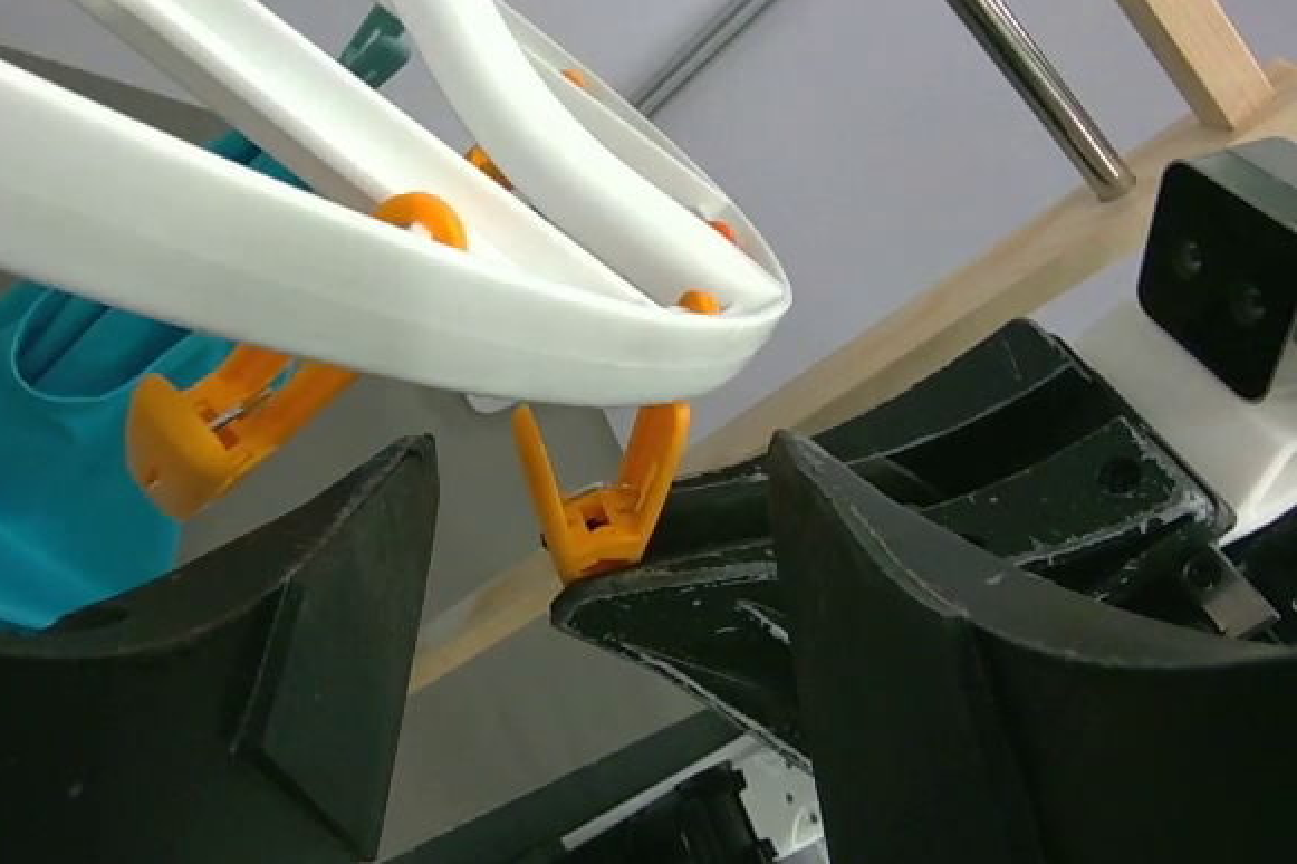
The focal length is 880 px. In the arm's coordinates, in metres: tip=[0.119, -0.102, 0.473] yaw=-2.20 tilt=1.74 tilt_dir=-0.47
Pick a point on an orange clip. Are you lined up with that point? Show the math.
Orange clip: pixel (599, 528)
Going straight down, the gripper lands at: (599, 450)
Gap right in the image ≈ 0.021 m
Gap up in the image ≈ 0.010 m (measured parallel to the ground, though from here the point appears below the landing spot)
Image right, in the arm's axes = (cos(yaw), sin(yaw)) = (cos(-2.20), sin(-2.20)) = (-0.589, -0.808)
Image up, in the arm's axes = (-sin(yaw), cos(yaw)) = (0.808, -0.589)
Move = gap right * image right + gap up * image up = 0.021 * (-0.589, -0.808) + 0.010 * (0.808, -0.589) = (-0.004, -0.023) m
New position = tip + move = (0.119, -0.102) + (-0.004, -0.023) = (0.115, -0.125) m
Length of the move = sqrt((-0.004)^2 + (-0.023)^2) = 0.023 m
Lined up (within 0.02 m)? 0.023 >= 0.02, so no
